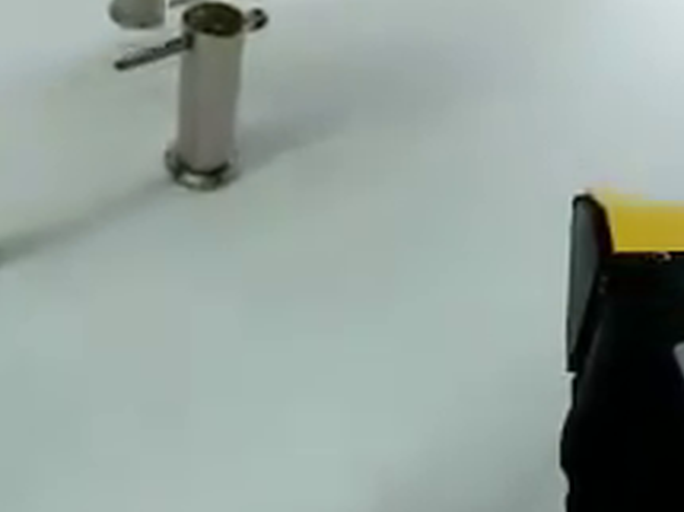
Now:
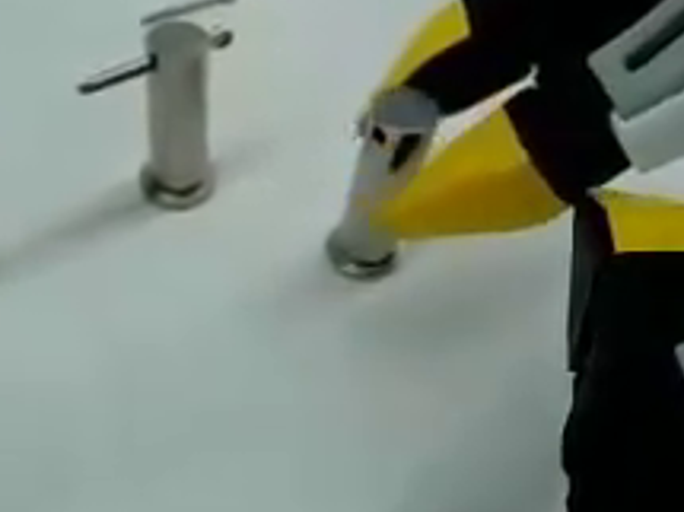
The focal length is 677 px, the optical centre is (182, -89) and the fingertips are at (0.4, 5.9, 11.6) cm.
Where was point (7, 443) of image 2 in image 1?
[26, 422]
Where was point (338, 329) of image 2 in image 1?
[349, 317]
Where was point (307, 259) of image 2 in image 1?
[323, 244]
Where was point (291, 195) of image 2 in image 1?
[311, 178]
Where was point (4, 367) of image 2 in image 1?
[25, 344]
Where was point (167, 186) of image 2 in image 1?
[192, 167]
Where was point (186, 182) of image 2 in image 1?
[212, 164]
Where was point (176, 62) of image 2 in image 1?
[211, 43]
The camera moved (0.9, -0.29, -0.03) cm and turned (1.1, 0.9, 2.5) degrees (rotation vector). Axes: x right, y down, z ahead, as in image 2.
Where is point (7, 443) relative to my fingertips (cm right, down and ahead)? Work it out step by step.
Match in image 1: (26, 422)
Lens distortion: too large to triangulate
Depth ≈ 13.3 cm
Right of the camera ≈ -4.6 cm
Down from the camera ≈ 14.0 cm
Offset = (right, down, depth) - fingertips = (-4.6, 14.0, 13.3) - (0.4, 5.9, 11.6) = (-5.0, 8.1, 1.7) cm
Between the fingers? no
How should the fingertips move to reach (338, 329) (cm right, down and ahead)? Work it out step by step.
Match in image 1: (349, 317)
Lens distortion: too large to triangulate
Depth ≈ 17.0 cm
Right of the camera ≈ 4.6 cm
Down from the camera ≈ 12.4 cm
Offset = (right, down, depth) - fingertips = (4.6, 12.4, 17.0) - (0.4, 5.9, 11.6) = (4.2, 6.5, 5.4) cm
Between the fingers? no
